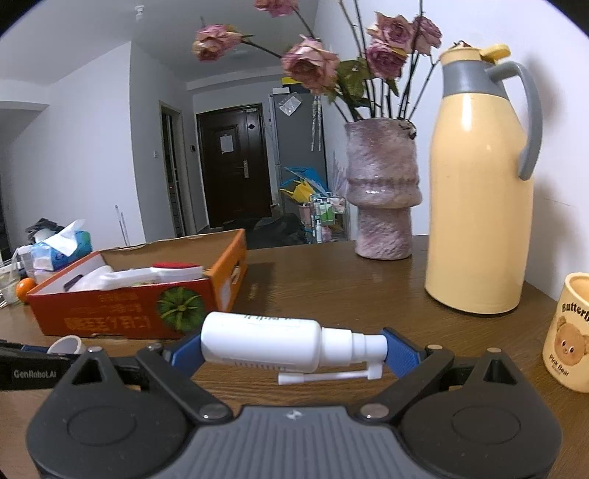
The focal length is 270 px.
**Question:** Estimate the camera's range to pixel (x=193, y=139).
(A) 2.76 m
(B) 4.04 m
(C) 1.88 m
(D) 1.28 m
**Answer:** B

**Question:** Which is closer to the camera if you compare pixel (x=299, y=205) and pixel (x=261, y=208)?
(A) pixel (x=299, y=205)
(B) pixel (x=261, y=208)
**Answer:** A

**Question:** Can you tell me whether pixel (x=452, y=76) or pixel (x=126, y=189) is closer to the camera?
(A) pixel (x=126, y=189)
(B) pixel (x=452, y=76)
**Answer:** B

